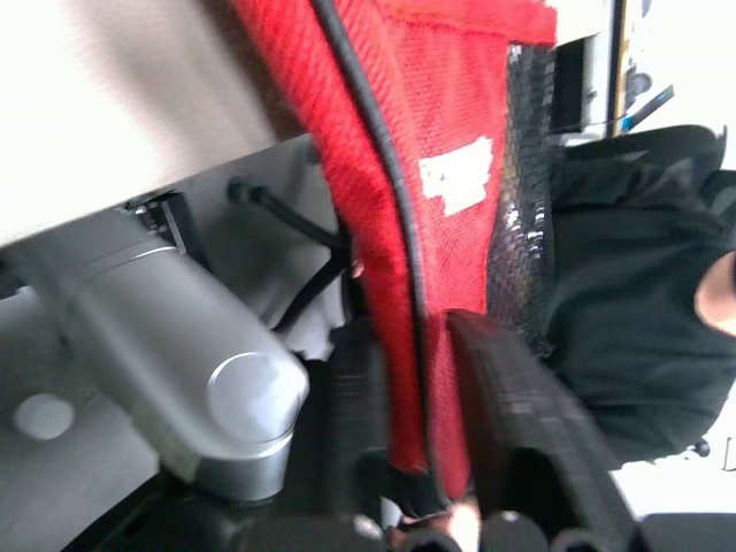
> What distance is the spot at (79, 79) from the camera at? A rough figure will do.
69 mm
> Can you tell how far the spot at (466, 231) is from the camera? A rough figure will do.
126 mm
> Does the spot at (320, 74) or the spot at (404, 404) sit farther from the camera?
the spot at (404, 404)
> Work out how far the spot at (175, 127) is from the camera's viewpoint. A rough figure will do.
81 mm
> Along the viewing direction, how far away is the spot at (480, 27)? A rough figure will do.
126 mm
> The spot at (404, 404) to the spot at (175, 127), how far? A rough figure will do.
71 mm
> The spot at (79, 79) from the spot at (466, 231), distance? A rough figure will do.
93 mm
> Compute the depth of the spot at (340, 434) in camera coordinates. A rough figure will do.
65 mm
